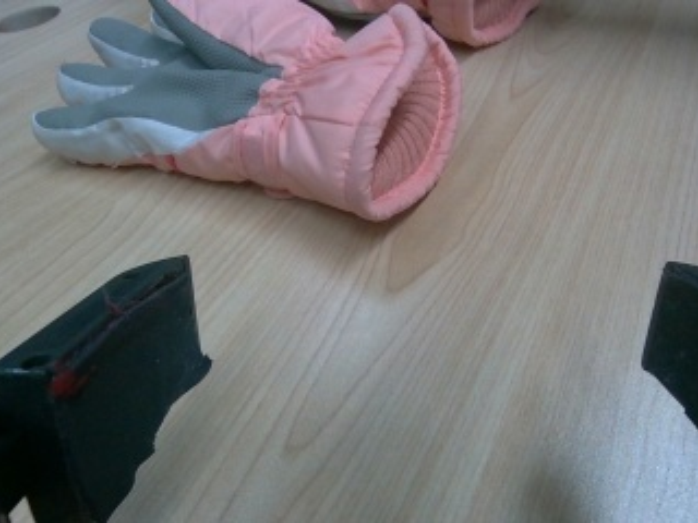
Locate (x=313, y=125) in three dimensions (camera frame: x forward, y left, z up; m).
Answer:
(0.163, 0.012, 0.047)

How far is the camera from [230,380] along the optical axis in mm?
144

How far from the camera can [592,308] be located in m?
0.141

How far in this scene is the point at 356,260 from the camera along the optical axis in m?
0.169

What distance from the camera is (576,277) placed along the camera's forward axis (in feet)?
0.491

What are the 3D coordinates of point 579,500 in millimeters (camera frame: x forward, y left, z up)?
(108, -55, -57)

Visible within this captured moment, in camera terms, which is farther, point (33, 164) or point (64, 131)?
point (33, 164)

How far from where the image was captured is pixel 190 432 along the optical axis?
0.443ft

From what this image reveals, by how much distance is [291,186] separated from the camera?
0.179 meters

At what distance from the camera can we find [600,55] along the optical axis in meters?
0.239

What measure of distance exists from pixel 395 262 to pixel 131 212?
0.385 feet

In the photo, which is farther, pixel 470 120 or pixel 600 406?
pixel 470 120

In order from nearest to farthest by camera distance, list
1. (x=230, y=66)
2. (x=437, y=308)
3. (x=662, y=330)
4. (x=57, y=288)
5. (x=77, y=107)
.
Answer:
(x=662, y=330) < (x=437, y=308) < (x=57, y=288) < (x=230, y=66) < (x=77, y=107)

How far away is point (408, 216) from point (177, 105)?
11.0 centimetres

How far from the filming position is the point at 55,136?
223 millimetres

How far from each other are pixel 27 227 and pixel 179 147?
0.244 ft

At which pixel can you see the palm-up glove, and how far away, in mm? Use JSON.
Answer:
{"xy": [286, 120], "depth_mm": 170}

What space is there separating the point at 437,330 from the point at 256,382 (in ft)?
0.186
